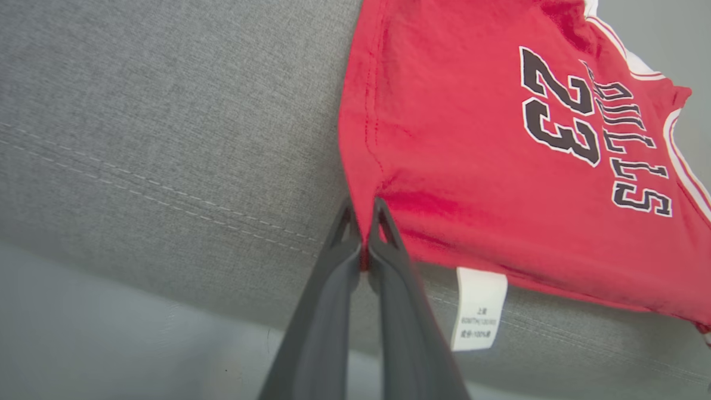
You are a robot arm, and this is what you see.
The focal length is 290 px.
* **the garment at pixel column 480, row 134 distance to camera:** 18.8 cm
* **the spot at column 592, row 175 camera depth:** 22.5 cm
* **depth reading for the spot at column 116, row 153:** 12.8 cm
